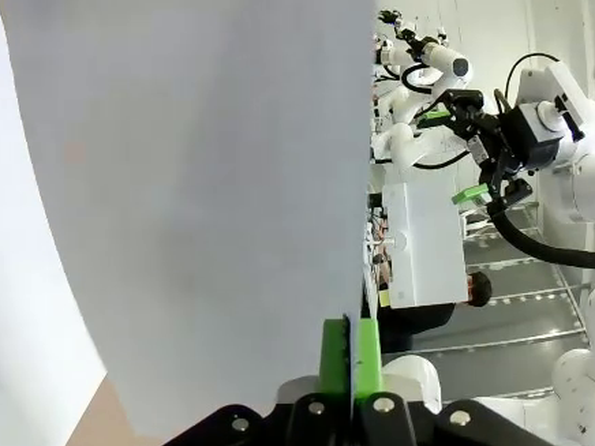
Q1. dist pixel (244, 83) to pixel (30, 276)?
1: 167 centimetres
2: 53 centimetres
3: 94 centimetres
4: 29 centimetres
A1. 4

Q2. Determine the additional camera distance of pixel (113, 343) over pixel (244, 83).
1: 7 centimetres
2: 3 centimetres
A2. 1

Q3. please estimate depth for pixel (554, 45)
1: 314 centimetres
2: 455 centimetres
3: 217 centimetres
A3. 2

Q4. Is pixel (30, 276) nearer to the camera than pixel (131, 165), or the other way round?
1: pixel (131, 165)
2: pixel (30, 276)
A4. 1

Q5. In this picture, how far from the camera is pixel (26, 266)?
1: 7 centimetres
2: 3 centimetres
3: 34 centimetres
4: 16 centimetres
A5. 3

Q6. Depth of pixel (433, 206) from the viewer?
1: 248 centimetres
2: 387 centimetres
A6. 1

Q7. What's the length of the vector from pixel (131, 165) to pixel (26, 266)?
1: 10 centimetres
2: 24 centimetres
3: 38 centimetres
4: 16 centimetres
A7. 2

